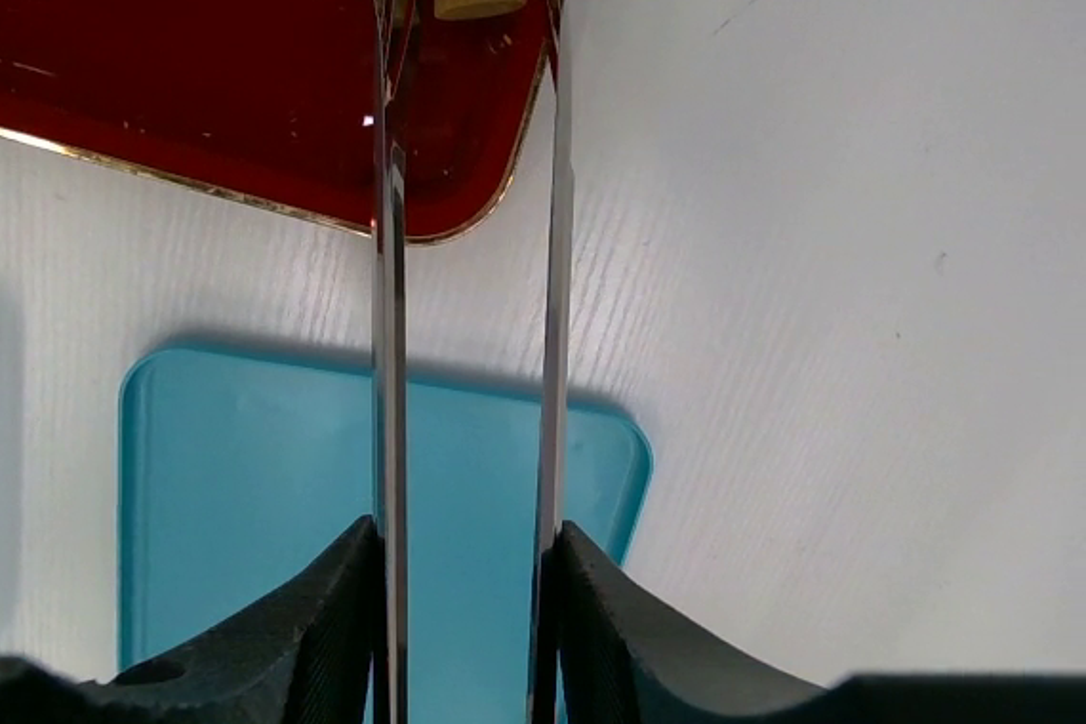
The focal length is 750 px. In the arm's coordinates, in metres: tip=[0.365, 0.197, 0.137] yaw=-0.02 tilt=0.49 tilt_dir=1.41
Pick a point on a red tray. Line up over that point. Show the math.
Red tray: pixel (220, 90)
Where the gripper would land: (446, 365)
Offset right in the picture: about -0.066 m
Offset up in the picture: about 0.086 m
Picture right, in the arm's axes = (cos(yaw), sin(yaw)) = (cos(-0.02), sin(-0.02)) = (1.000, -0.020)
Picture up, in the arm's axes = (-sin(yaw), cos(yaw)) = (0.020, 1.000)
Move = offset right * picture right + offset up * picture up = -0.066 * (1.000, -0.020) + 0.086 * (0.020, 1.000) = (-0.064, 0.087) m
Goal = tip + move = (0.365, 0.197) + (-0.064, 0.087) = (0.301, 0.284) m
Distance to move = sqrt((-0.064)^2 + 0.087^2) = 0.108 m
Lined up to begin with (within 0.02 m)? 0.108 >= 0.02, so no
